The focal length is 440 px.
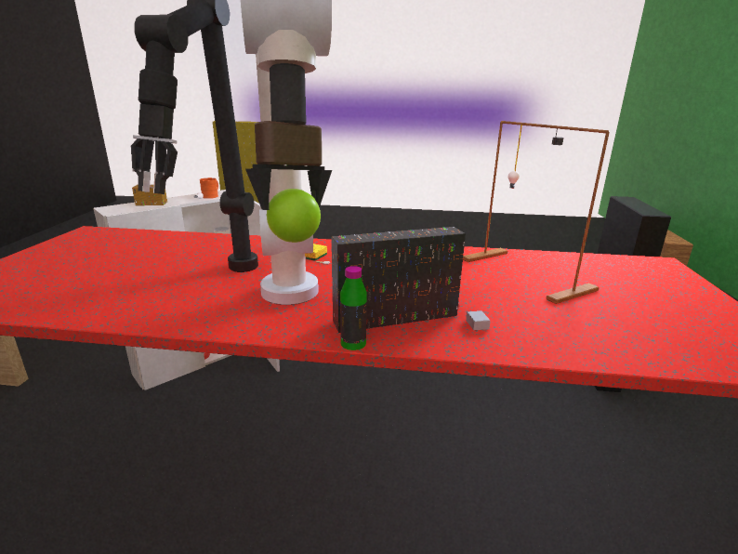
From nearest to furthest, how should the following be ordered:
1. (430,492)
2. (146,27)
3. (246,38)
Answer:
(246,38) < (146,27) < (430,492)

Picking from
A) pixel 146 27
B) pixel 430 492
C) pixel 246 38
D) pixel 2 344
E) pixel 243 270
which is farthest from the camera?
pixel 2 344

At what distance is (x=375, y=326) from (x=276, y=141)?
46.2 centimetres

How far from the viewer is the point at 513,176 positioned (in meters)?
1.18

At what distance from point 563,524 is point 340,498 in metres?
0.80

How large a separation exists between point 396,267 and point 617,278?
2.276 feet

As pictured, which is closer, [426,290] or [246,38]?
[246,38]

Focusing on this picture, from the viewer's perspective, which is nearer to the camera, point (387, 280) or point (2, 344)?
point (387, 280)

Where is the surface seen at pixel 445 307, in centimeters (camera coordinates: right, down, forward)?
(16.8, 6.6, 97.4)

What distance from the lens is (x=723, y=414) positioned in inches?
83.74

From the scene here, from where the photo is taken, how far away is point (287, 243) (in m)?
0.99

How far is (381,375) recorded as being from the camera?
7.760 ft

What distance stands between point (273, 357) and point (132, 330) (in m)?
0.30

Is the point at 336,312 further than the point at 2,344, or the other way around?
the point at 2,344

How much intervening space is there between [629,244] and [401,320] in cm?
156.0

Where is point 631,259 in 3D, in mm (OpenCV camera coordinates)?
(793, -52, 1344)

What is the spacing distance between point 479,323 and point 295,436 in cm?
130.6

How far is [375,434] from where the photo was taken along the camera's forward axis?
1965mm

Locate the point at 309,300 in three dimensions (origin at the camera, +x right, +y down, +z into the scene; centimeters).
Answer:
(-14.0, 5.6, 105.4)

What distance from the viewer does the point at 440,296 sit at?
37.78 inches

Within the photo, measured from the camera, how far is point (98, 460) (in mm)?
1804

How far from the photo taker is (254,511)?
1599 mm

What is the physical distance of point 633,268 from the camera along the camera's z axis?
1.28 m
